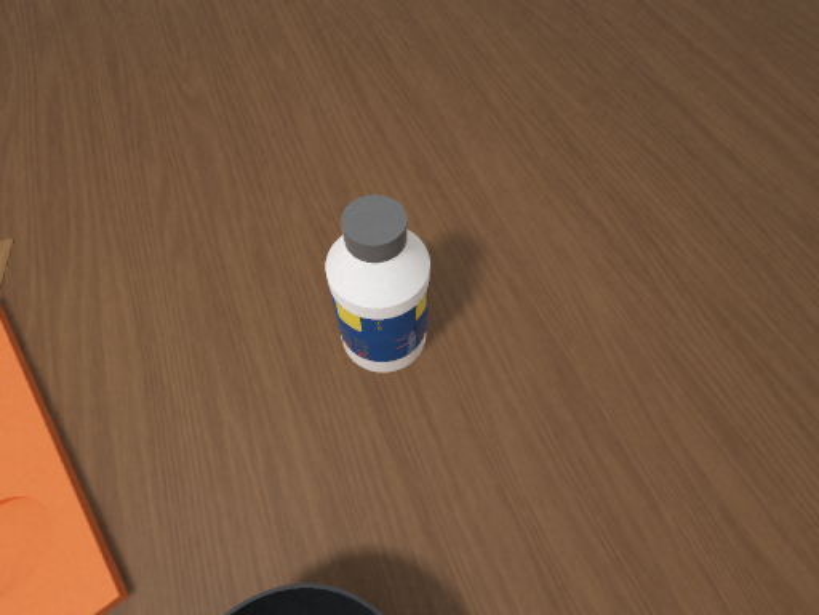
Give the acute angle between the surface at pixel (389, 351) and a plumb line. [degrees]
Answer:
0°.
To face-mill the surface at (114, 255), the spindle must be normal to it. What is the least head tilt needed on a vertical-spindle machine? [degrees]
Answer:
0°.
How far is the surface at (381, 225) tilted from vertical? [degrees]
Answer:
90°.
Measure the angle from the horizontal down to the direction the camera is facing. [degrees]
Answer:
59°.
